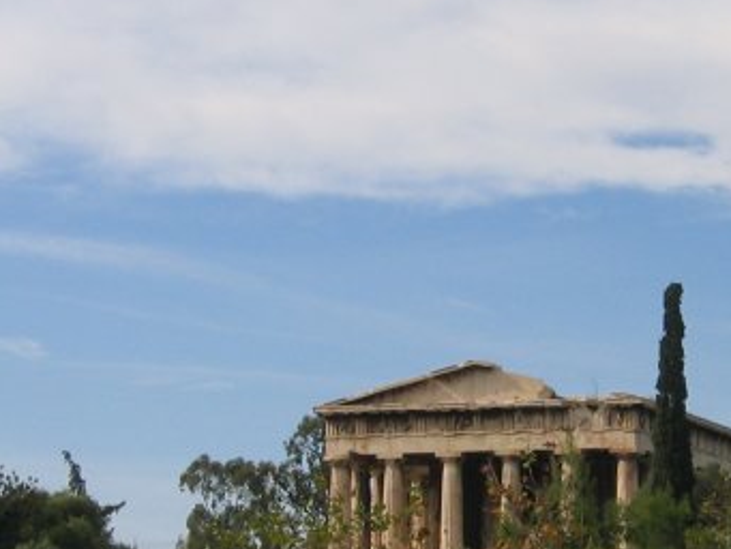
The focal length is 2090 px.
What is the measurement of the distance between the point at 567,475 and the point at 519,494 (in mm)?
12375

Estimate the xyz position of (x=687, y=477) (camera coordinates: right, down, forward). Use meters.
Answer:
(8.23, 5.19, 53.25)

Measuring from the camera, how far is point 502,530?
27126 mm

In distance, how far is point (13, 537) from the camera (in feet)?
172

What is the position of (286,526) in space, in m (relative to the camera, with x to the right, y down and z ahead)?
(-1.06, 3.37, 27.97)

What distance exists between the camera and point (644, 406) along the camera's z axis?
2484 inches

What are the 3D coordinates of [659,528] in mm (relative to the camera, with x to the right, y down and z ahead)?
(6493, 5618, 45995)

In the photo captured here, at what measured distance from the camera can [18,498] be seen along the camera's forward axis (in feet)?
176

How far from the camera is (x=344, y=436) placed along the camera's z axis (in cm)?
6863

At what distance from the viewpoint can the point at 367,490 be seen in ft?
225

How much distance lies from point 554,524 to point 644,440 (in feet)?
125

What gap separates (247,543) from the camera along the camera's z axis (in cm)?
2761

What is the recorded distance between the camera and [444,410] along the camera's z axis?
6652cm

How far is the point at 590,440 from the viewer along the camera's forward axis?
208 ft
